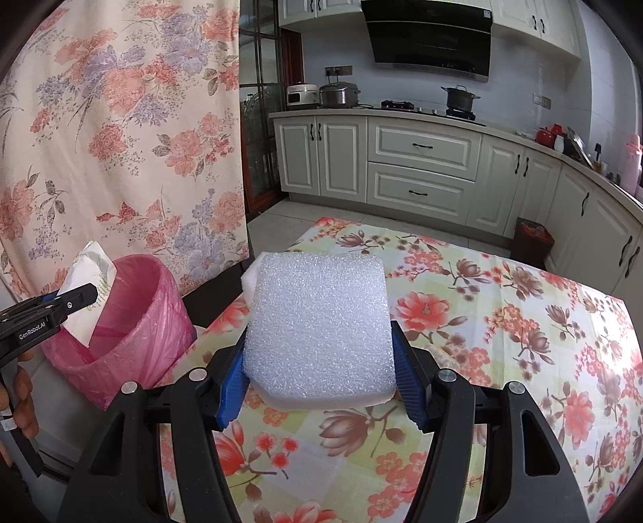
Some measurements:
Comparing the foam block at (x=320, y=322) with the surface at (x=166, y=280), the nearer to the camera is the foam block at (x=320, y=322).
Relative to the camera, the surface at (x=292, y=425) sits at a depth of 20.8 centimetres.
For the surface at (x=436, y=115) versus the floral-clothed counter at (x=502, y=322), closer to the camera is the floral-clothed counter at (x=502, y=322).
